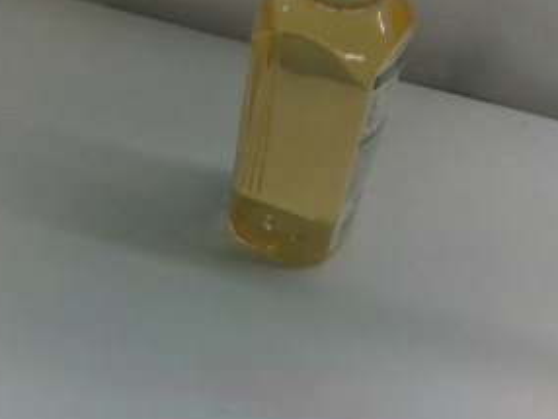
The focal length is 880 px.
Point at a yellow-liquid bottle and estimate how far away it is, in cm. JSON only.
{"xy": [334, 26], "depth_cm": 34.7}
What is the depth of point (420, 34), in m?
0.556
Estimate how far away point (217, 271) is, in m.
0.449
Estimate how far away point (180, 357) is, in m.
0.414
